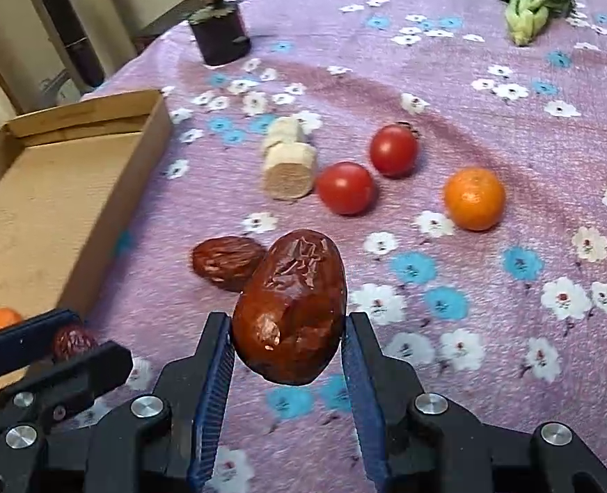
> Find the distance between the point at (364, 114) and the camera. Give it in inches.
11.9 in
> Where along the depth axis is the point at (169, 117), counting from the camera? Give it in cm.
33.3 cm
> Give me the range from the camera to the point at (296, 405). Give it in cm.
18.0 cm
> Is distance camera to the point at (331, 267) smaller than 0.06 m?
no
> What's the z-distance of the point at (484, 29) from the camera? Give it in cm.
35.5 cm
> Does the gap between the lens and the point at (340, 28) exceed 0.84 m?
no
